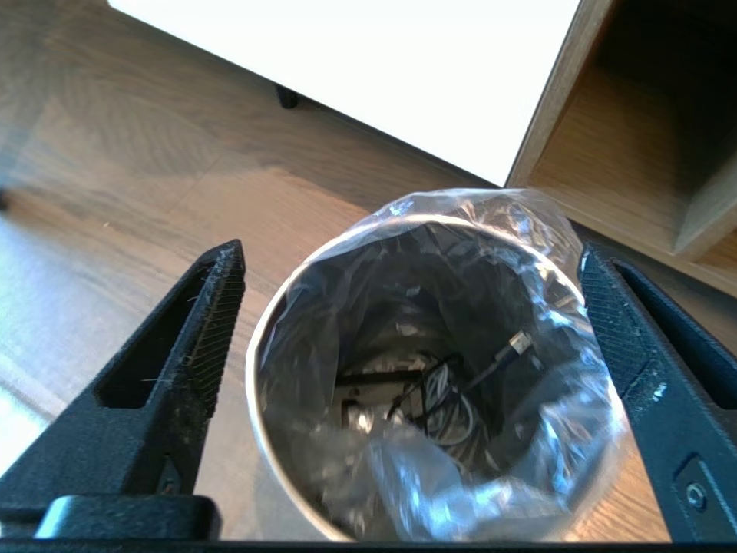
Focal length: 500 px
Is pixel (236, 223) at a shallower depth than pixel (280, 394)? no
Nearer to camera: pixel (534, 283), or pixel (111, 36)? pixel (534, 283)
Out of pixel (456, 521) and pixel (16, 164), which one is the farther away? pixel (16, 164)
What's the distance to pixel (57, 93) from the camera position, in inches? 29.8 inches
What is the direct line distance between pixel (280, 394) and pixel (111, 36), in inches? 31.3 inches
